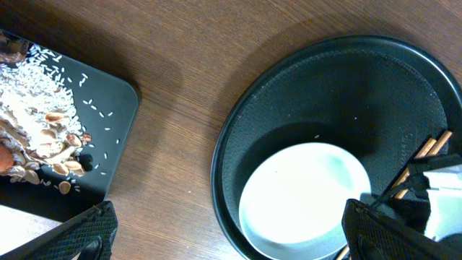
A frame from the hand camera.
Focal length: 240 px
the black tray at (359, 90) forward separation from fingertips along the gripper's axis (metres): 0.23
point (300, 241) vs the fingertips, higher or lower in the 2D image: lower
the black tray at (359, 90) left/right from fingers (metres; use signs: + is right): +0.17
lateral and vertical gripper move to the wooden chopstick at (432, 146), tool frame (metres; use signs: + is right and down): +0.29, +0.10
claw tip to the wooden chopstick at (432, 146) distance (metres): 0.38
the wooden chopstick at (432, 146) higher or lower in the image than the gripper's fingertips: higher
